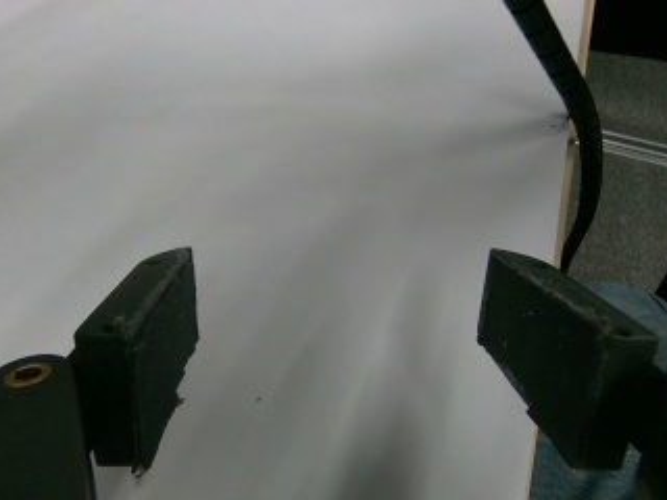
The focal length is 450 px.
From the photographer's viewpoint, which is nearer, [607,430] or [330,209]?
[607,430]

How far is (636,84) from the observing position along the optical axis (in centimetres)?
133.3

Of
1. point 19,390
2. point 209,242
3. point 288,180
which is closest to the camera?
point 19,390

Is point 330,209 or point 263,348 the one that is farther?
point 330,209

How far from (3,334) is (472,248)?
0.17 m

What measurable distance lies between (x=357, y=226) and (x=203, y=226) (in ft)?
0.20

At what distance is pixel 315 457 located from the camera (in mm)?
126

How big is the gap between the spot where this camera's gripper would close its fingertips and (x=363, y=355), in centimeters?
4.2

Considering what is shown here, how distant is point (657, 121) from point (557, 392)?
144.6cm

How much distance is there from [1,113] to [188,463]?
0.20 m

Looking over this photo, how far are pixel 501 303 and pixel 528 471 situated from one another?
2.41 inches

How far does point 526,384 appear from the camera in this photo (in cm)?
8.9

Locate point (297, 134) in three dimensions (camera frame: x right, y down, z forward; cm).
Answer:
(-1.7, -5.4, 21.1)

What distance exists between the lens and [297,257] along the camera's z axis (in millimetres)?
168

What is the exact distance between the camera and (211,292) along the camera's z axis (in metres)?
0.16

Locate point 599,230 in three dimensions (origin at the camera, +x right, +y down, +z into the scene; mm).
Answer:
(563, -42, 1002)

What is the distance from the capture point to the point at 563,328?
3.11 inches

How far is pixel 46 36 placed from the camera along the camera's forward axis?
26.4 centimetres

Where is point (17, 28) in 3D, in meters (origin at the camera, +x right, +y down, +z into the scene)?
(-0.199, -0.140, 0.269)

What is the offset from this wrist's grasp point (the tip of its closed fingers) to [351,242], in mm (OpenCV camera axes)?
(5, -10, 59)

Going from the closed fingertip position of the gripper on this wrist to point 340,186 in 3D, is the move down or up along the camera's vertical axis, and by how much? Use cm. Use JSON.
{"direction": "up", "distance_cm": 3.4}

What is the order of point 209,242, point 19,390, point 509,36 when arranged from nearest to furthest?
point 19,390 < point 209,242 < point 509,36

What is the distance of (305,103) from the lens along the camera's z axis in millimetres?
226

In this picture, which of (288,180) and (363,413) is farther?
(288,180)

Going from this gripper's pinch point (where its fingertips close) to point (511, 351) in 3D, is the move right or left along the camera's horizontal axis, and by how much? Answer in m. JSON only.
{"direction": "right", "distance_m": 0.034}

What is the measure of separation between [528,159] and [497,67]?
7.4cm

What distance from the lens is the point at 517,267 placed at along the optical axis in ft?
0.30
